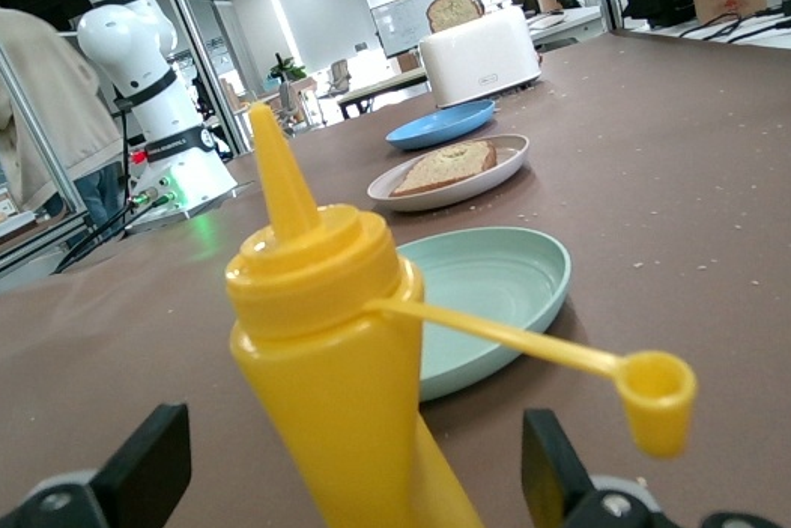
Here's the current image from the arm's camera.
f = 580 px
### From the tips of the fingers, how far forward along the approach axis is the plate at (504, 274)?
24.4cm.

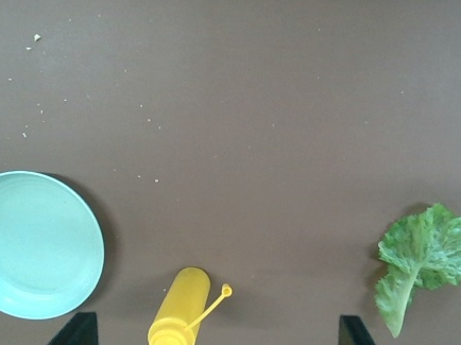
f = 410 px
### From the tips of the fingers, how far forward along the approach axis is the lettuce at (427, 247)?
33.7cm.

